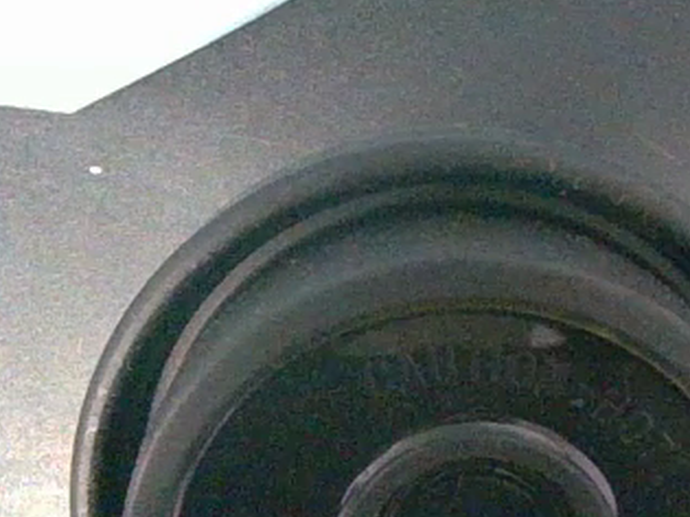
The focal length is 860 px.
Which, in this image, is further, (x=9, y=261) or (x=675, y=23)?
(x=9, y=261)

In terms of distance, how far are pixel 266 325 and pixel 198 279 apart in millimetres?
16

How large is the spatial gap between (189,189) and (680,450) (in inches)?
6.03

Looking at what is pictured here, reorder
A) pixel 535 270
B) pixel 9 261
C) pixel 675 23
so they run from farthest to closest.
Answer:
pixel 9 261 > pixel 675 23 > pixel 535 270

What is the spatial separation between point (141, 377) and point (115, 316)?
4.85 inches

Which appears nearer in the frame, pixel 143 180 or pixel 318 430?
pixel 318 430

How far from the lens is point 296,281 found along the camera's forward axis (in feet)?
0.281

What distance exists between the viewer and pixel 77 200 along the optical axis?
0.710ft

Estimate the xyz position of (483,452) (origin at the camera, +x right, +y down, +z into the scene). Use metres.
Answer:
(0.014, 0.019, 0.082)

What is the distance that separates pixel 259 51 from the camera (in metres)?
0.209

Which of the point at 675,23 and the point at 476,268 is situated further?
the point at 675,23

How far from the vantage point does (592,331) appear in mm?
79

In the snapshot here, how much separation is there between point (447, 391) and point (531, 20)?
5.60 inches

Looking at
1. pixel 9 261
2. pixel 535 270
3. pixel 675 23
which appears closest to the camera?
pixel 535 270

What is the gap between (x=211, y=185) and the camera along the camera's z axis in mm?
213

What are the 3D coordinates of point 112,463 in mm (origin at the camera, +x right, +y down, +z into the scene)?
(-26, 24, 100)

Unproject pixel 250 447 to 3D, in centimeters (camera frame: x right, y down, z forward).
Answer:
(-0.9, 1.9, 8.7)

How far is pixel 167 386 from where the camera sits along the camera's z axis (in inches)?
3.80

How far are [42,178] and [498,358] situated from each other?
0.164 m

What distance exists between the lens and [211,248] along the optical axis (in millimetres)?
95

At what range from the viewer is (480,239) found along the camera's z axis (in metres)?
0.082

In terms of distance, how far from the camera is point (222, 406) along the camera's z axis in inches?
3.33
